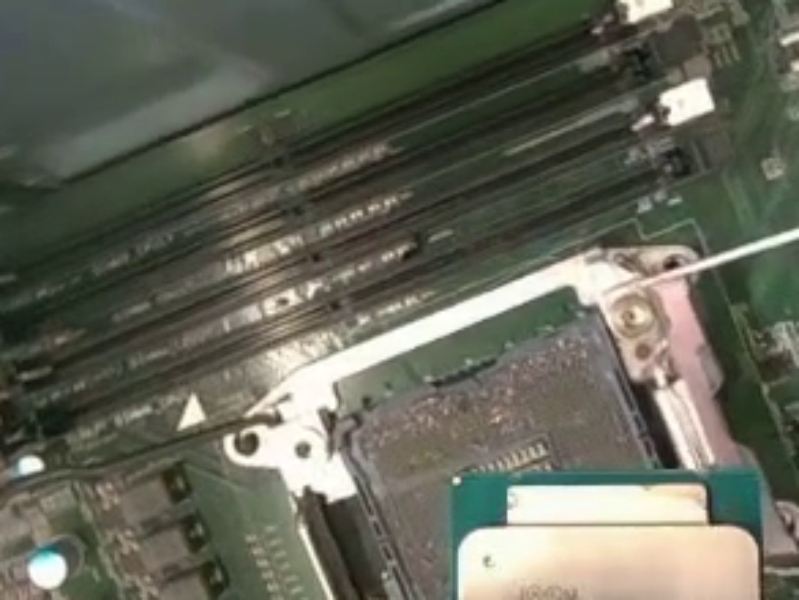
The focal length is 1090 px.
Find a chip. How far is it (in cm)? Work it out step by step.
Position in the image: (554, 405)
Edges: (376, 520), (638, 411)
Span in the image = √((638 − 376)² + (520 − 411)²) = 284 px
Real span ≈ 5.7 cm
Depth = focal length × real span ÷ span in the image = 1090 × 5.7 ÷ 284 = 21.9 cm
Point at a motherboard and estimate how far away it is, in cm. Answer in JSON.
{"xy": [784, 195], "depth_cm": 21.9}
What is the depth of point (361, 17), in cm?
19.8
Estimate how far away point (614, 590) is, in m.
0.15
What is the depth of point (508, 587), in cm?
15.3
